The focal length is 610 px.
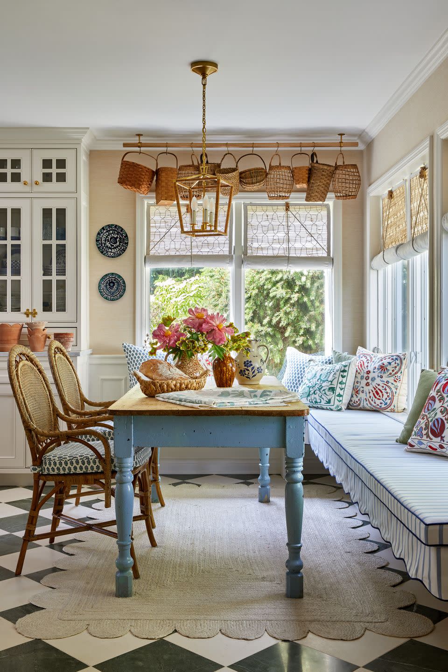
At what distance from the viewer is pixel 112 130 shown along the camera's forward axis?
4.82 metres

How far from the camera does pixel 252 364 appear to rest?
3.26 metres

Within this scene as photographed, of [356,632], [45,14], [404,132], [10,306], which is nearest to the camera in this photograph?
[356,632]

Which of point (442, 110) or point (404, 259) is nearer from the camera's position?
point (442, 110)

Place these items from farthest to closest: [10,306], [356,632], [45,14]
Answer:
[10,306] > [45,14] > [356,632]

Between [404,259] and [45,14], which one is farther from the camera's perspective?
[404,259]

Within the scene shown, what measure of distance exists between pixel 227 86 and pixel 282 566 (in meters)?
2.86

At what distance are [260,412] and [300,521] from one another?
1.66 ft

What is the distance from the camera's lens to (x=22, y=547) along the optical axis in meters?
2.81

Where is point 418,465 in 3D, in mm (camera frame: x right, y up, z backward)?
(869, -577, -2725)

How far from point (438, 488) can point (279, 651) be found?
85 cm

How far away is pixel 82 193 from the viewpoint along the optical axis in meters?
4.85

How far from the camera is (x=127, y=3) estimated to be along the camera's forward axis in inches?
113

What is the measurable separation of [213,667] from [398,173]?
334 centimetres

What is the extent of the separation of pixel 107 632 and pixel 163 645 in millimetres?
231

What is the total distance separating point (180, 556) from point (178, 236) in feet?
9.38

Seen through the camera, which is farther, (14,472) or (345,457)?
(14,472)

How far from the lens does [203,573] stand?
2.85m

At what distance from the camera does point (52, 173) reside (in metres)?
4.79

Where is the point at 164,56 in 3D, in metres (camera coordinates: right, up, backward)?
(-0.33, 1.57, -3.43)

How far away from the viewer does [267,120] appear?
457cm

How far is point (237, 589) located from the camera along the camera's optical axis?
2.67 meters

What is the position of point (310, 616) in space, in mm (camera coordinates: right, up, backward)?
(339, -1103, -2404)
